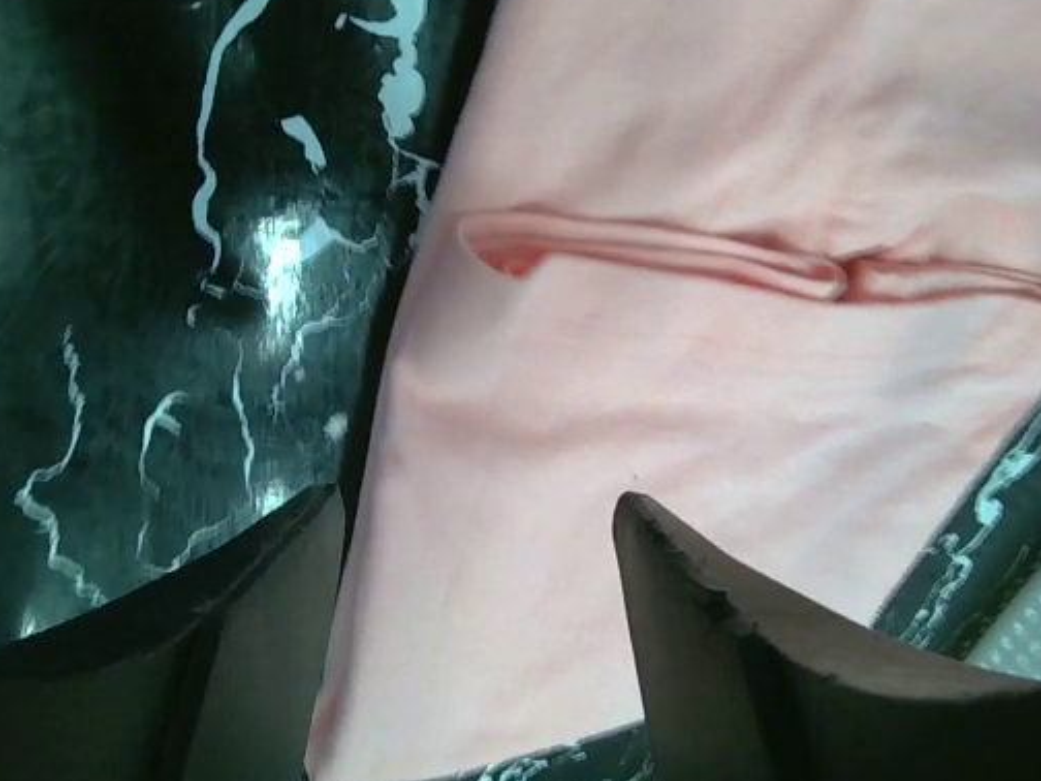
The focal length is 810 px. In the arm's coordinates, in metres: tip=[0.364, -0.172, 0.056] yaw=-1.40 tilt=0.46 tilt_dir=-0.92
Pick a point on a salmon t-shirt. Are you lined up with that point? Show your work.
Salmon t-shirt: at (790, 197)
Spot straight below the gripper: (408, 392)
Gap right in the picture ≈ 0.089 m
Gap up in the picture ≈ 0.035 m
Picture right, in the arm's axes = (cos(yaw), sin(yaw)) = (cos(-1.40), sin(-1.40)) = (0.170, -0.985)
Picture up, in the arm's axes = (-sin(yaw), cos(yaw)) = (0.985, 0.170)
Move = gap right * picture right + gap up * picture up = 0.089 * (0.170, -0.985) + 0.035 * (0.985, 0.170) = (0.050, -0.082) m
Goal = tip + move = (0.364, -0.172) + (0.050, -0.082) = (0.414, -0.254) m
Distance to move = sqrt(0.050^2 + (-0.082)^2) = 0.096 m
Lined up (within 0.02 m)? 0.096 >= 0.02, so no
